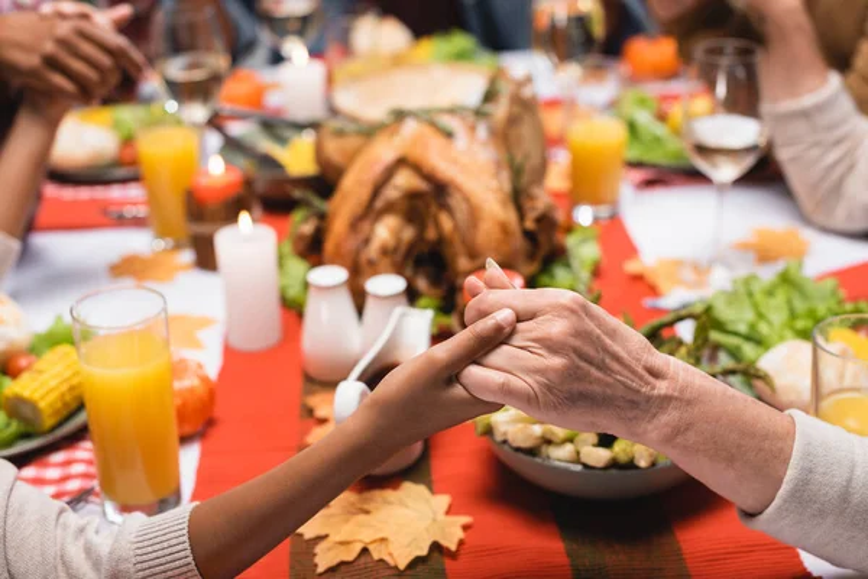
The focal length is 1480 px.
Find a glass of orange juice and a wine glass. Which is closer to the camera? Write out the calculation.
Glass of orange juice: at (130, 397), depth ≈ 100.5 cm
Wine glass: at (722, 119), depth ≈ 129.4 cm
Compare the depths: 100.5 < 129.4
Closer to the camera: glass of orange juice
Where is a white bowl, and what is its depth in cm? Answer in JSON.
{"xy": [589, 476], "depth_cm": 97.9}
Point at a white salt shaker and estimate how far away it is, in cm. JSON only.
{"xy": [330, 326], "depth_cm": 115.6}
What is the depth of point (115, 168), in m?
1.540
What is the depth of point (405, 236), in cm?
123.8
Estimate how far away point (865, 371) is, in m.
0.962
